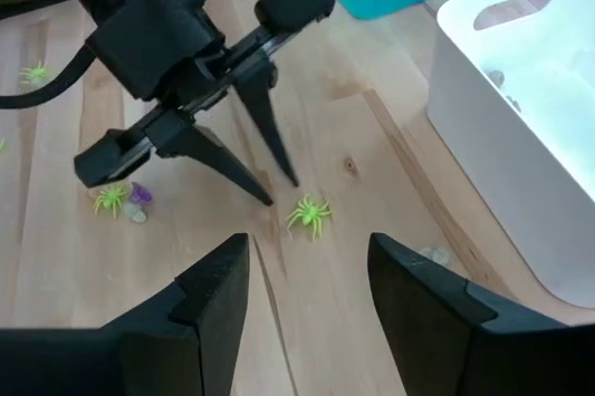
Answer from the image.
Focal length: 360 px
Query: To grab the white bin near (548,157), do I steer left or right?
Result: right
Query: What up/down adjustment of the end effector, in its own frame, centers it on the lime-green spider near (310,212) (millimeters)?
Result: down 47 mm
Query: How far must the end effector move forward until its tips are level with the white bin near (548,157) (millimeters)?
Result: roughly 67 mm
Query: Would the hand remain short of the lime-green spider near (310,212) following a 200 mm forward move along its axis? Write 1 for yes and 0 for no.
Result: 0
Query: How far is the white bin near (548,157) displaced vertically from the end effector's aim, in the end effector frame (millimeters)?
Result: up 13 mm
